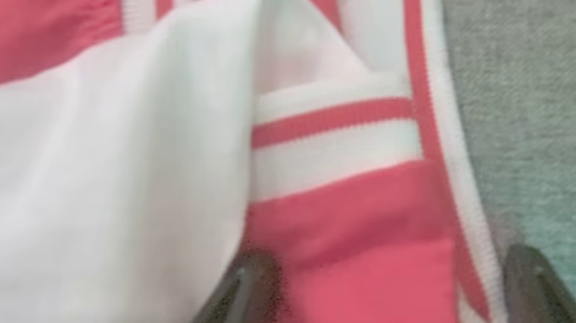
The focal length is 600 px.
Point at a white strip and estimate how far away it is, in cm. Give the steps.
Position in the image: (304, 165)
Edge pixels: (253, 176), (418, 137)
Size in the image = √((418 - 253)² + (176 - 137)²) = 170 px
Physical size ≈ 2.7 cm
Depth = focal length × physical size / size in the image = 600 × 2.7 / 170 = 9.5 cm
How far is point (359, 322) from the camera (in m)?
0.091
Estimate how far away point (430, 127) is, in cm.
10.5
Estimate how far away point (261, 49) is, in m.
0.100
